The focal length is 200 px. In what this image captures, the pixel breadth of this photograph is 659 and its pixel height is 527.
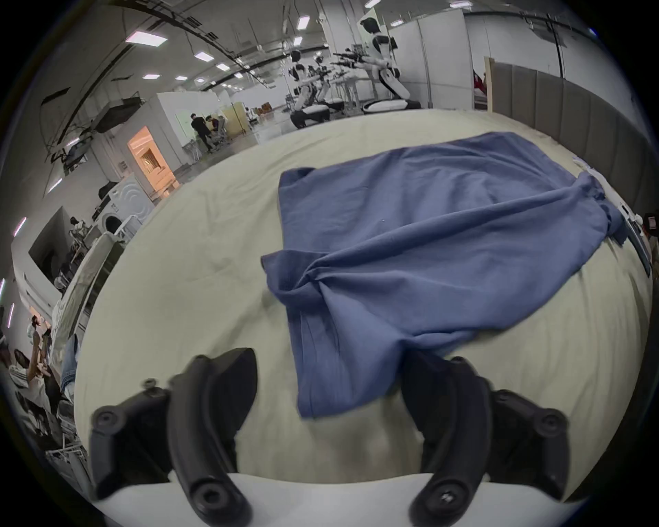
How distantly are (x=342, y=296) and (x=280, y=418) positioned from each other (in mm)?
98

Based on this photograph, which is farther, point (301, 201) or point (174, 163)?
point (174, 163)

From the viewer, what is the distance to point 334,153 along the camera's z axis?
37.5 cm

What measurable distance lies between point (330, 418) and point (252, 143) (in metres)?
4.881

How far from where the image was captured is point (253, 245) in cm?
22.5

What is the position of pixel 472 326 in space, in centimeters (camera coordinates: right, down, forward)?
(9.0, 3.9, 9.8)

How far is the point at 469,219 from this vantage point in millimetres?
146

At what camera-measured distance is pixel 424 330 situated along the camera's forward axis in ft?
0.347

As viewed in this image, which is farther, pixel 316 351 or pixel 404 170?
pixel 404 170

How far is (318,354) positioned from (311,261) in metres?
0.076

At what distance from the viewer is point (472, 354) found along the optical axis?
0.098 meters

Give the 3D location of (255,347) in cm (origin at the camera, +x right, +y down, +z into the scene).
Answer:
(-5.9, 6.6, 13.9)

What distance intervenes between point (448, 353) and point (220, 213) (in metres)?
0.389

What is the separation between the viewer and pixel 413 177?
9.24 inches

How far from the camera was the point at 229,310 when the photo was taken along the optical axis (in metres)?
0.169

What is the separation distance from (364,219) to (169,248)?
376 millimetres

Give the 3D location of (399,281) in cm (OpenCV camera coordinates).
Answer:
(4.8, 1.2, 12.8)

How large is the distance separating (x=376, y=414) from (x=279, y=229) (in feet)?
0.697

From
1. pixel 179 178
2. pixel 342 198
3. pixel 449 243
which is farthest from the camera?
pixel 179 178

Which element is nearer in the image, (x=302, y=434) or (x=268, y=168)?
(x=302, y=434)

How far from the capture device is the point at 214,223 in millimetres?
301

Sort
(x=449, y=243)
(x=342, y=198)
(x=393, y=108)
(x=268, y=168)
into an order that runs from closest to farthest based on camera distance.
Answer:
(x=449, y=243) < (x=342, y=198) < (x=268, y=168) < (x=393, y=108)

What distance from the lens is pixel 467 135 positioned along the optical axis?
348 millimetres
